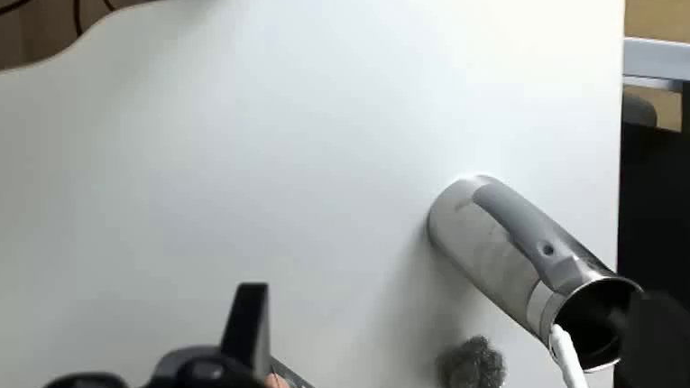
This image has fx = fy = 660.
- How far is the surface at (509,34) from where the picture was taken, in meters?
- Close to 0.656 m.
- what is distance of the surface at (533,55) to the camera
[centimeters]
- About 67.1 cm.
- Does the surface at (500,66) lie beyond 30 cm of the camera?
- yes
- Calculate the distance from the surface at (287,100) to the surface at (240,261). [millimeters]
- Estimated: 167 mm.
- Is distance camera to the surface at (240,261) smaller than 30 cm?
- no
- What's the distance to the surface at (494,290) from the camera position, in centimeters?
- 58.3 cm from the camera.
